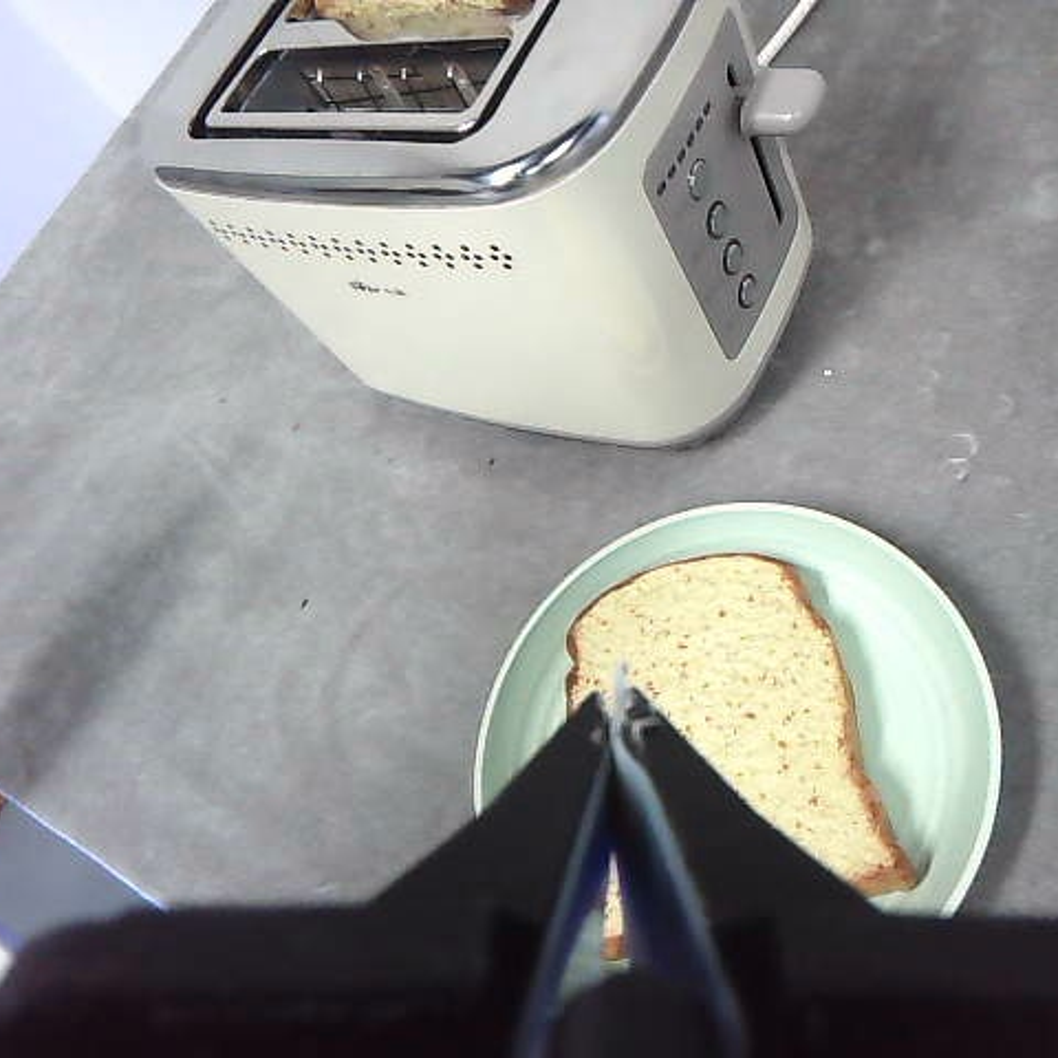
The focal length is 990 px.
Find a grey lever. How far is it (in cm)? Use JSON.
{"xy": [783, 98], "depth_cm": 37.0}
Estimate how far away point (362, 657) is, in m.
0.490
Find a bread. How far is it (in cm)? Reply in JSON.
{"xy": [724, 640], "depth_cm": 39.2}
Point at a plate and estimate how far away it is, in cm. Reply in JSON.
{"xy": [931, 728], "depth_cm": 36.3}
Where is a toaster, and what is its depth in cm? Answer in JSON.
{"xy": [534, 214], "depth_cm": 33.5}
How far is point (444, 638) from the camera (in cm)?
47.6
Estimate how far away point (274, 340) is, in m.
0.647
